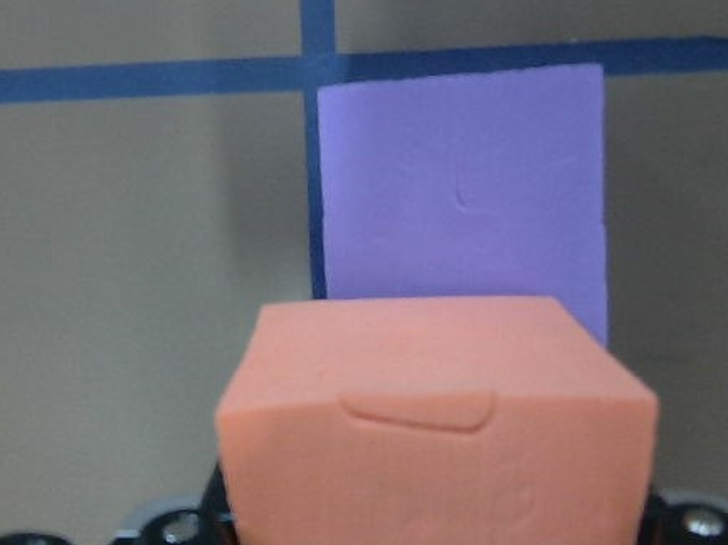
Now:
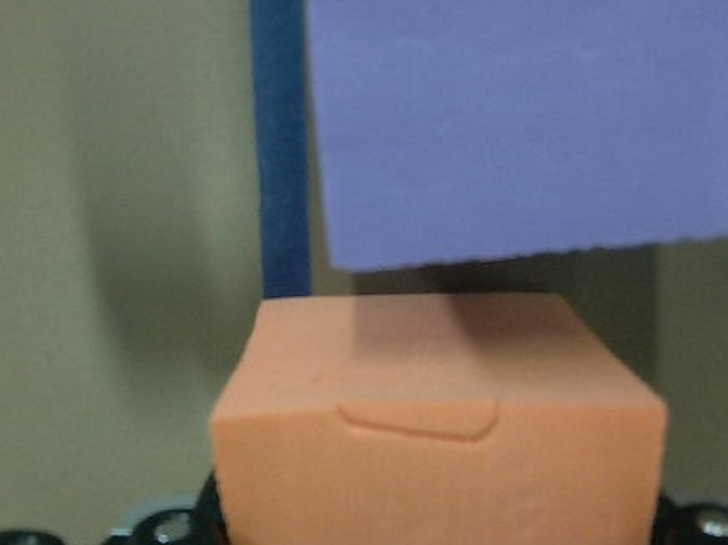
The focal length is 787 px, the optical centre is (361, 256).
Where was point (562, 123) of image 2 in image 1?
[467, 288]
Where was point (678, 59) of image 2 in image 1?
[532, 254]
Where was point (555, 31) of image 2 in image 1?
[462, 237]
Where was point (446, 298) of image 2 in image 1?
hidden
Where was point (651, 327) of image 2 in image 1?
hidden
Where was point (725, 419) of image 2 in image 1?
hidden
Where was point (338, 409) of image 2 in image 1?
moved
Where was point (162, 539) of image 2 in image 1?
on the gripper
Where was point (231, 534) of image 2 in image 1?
on the gripper
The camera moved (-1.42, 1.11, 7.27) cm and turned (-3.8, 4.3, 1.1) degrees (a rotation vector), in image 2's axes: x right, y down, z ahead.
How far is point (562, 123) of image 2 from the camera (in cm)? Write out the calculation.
Same point in image 1: (467, 288)
Lens distortion: small
Without the rotation = (467, 288) rotated by (3.8, -4.3, -1.1) degrees = (407, 234)
Parallax in x = 407 - 562 = -155 px
Pixels from centre = 407 - 361 = 46 px
Depth = (focal length * move right - pixels from centre * move ahead) / parallax = (787 * (-1.42) - 46 * 7.27) / (-155) = (-1117.54 - 334.42) / (-155) = -1451.96 / (-155) = 9.4 cm
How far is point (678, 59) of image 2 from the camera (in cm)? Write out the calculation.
Same point in image 1: (532, 254)
Lens distortion: small
Without the rotation = (532, 254) rotated by (3.8, -4.3, -1.1) degrees = (471, 199)
Parallax in x = 471 - 678 = -207 px
Pixels from centre = 471 - 361 = 110 px
Depth = (focal length * move right - pixels from centre * move ahead) / parallax = (787 * (-1.42) - 110 * 7.27) / (-207) = (-1117.54 - 799.7) / (-207) = -1917.24 / (-207) = 9.3 cm
